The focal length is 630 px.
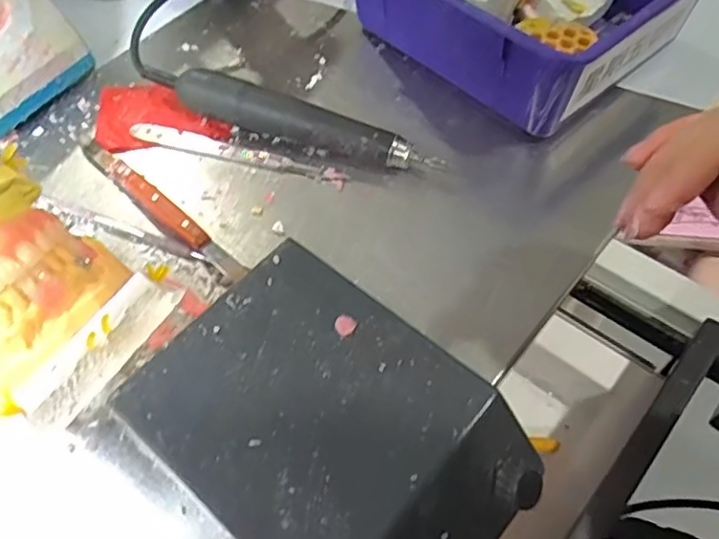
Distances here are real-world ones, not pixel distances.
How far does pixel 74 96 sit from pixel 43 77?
26 millimetres

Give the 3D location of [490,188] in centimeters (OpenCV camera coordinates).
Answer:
(7.1, -4.4, 34.8)

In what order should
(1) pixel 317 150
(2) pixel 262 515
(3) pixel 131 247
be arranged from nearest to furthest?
(2) pixel 262 515, (3) pixel 131 247, (1) pixel 317 150

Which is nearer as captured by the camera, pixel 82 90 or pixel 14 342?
pixel 14 342

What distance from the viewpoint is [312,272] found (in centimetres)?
21.6

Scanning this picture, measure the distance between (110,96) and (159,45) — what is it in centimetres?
5.7

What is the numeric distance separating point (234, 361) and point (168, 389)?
2.2 centimetres

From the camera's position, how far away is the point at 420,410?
0.189 m

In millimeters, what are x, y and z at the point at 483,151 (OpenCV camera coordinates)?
(70, -67, 362)

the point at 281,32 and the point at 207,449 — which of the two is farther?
the point at 281,32

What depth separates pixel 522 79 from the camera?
33.7 cm

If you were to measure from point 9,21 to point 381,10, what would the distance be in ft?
0.731

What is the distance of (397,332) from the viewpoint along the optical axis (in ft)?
0.668

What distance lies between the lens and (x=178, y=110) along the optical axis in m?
0.378

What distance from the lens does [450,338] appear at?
0.982ft

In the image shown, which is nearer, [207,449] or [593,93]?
[207,449]

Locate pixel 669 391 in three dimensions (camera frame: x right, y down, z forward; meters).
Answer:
(0.176, 0.069, 0.366)

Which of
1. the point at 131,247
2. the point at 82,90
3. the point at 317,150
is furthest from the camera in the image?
the point at 82,90

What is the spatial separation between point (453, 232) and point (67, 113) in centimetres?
25.5

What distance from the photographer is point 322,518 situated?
0.172m

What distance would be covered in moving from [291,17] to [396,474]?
356 mm

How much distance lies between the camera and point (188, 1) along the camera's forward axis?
450 millimetres

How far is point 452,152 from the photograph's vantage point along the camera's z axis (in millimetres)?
363
